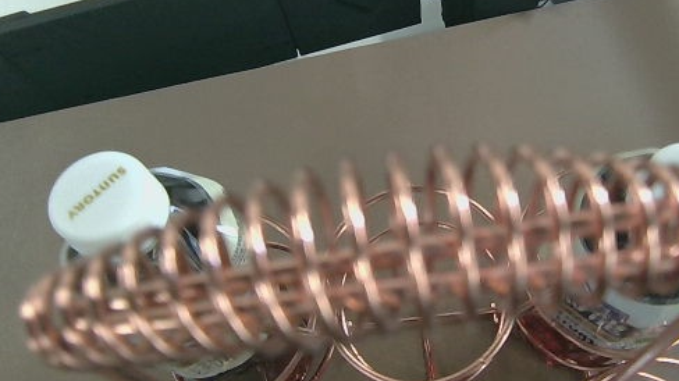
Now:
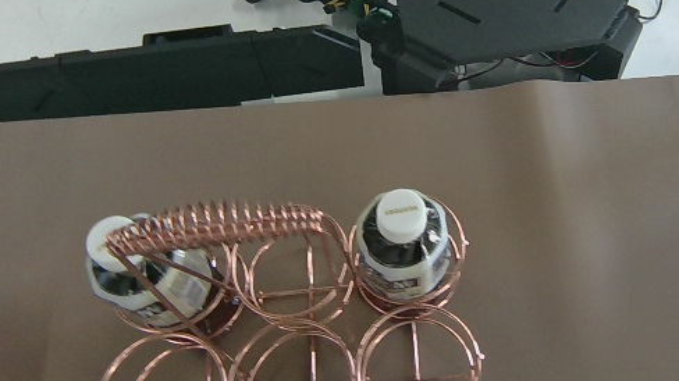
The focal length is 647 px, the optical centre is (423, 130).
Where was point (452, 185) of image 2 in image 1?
[592, 133]
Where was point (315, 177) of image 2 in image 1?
[390, 151]
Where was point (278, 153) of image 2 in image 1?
[330, 125]
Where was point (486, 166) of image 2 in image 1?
[633, 99]
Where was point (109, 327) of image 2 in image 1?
out of view
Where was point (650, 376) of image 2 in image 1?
out of view
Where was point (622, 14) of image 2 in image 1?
out of view
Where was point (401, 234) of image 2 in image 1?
out of view
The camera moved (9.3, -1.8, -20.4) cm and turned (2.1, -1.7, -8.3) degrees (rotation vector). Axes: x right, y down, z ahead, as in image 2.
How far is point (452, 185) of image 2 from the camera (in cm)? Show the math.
Same point in image 1: (592, 133)
Lens distortion: small
Corrected for the turn = (592, 133) rotated by (-2.1, 1.7, 8.3) degrees = (609, 183)
Disparity in x = 609 - 452 = 157 px
Pixels from centre = 609 - 423 = 186 px
Depth = (focal length × move right - pixels from centre × move ahead) / disparity = (647 × 9.3 - 186 × (-20.4)) / 157 = (6017.1 - (-3794.4)) / 157 = 9811.5 / 157 = 62.5 cm
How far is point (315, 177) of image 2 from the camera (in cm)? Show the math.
Same point in image 1: (390, 151)
Lens distortion: small
Corrected for the turn = (390, 151) rotated by (-2.1, 1.7, 8.3) degrees = (405, 171)
Disparity in x = 405 - 315 = 90 px
Pixels from centre = 405 - 423 = -18 px
Depth = (focal length × move right - pixels from centre × move ahead) / disparity = (647 × 9.3 - (-18) × (-20.4)) / 90 = (6017.1 - 367.2) / 90 = 5649.9 / 90 = 62.8 cm
